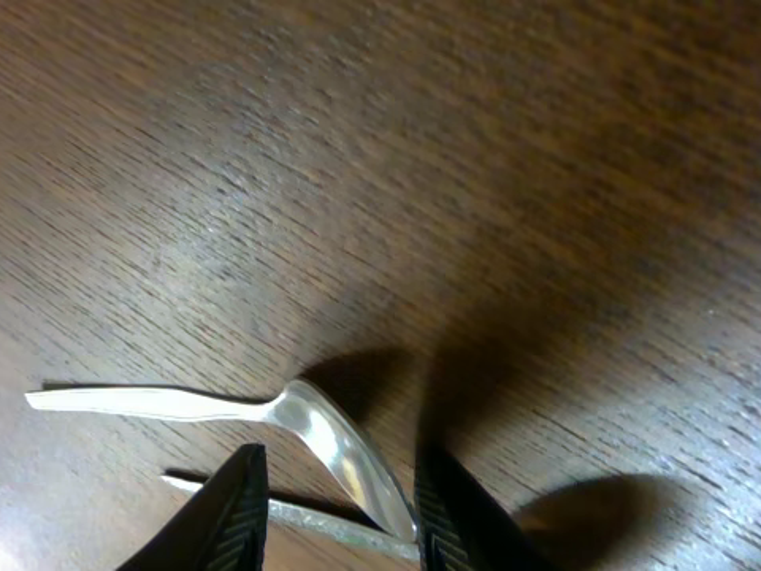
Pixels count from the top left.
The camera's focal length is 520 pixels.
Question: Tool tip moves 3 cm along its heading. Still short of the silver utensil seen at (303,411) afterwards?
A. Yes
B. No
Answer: B

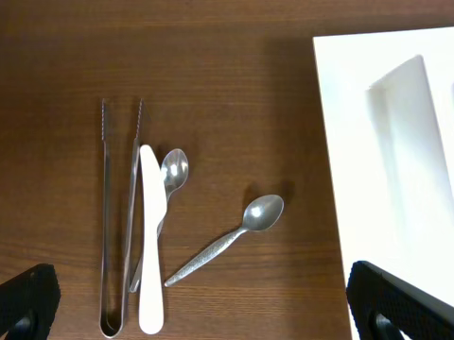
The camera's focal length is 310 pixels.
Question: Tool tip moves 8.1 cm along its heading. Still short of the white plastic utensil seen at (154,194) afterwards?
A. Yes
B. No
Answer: A

